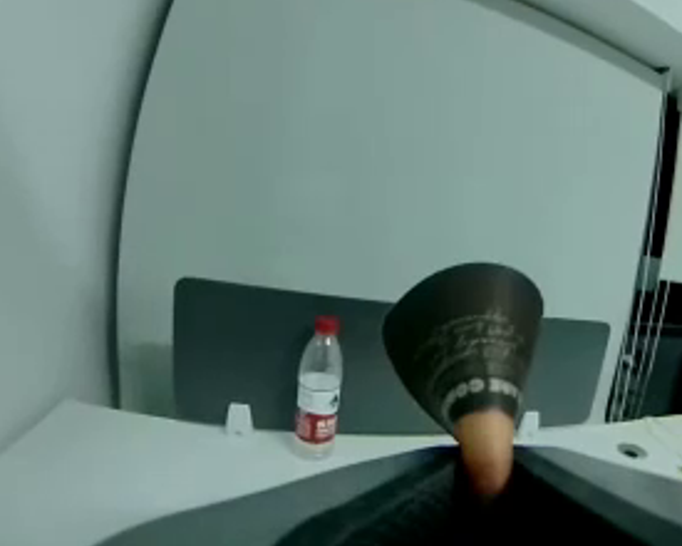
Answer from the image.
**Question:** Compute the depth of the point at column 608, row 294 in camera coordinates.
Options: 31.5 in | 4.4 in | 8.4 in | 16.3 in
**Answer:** 31.5 in

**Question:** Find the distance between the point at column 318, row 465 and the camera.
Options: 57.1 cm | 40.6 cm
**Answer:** 57.1 cm

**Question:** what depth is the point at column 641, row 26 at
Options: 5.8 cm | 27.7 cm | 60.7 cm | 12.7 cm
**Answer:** 60.7 cm

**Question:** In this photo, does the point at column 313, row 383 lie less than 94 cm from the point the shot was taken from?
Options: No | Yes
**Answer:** Yes

